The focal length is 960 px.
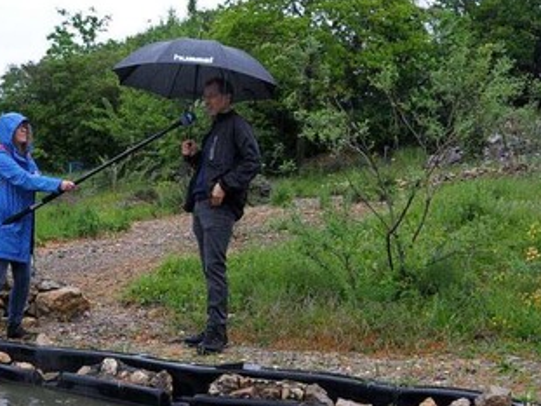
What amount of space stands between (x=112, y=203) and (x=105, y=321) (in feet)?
32.7

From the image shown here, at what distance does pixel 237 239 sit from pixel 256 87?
15.7 feet

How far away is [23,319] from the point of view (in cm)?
772

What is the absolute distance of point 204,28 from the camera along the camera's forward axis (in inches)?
967

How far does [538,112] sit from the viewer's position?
844 inches

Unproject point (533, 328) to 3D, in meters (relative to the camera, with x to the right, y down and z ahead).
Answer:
(1.86, 0.90, 6.95)

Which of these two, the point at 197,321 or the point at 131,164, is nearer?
the point at 197,321

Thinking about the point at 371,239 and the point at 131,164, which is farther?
the point at 131,164

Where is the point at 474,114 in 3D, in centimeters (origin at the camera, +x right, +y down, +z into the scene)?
(157, -68, 764)

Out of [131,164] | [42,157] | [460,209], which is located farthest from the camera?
[42,157]

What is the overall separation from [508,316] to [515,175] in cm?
884

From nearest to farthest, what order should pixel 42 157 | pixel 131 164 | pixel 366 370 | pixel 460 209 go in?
pixel 366 370 → pixel 460 209 → pixel 131 164 → pixel 42 157

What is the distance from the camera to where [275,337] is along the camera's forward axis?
7070mm

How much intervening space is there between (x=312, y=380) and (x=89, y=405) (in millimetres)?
1477

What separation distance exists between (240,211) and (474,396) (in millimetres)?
2141

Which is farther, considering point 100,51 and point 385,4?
point 100,51

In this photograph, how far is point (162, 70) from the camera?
732cm

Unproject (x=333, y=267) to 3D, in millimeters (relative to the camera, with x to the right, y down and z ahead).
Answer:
(523, 542, 8102)

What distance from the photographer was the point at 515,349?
22.0 ft

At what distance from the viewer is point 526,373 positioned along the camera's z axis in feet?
20.3

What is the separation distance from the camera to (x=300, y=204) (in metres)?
14.4

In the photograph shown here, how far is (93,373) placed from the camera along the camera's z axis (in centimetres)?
646

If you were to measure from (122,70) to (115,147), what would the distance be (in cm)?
1881
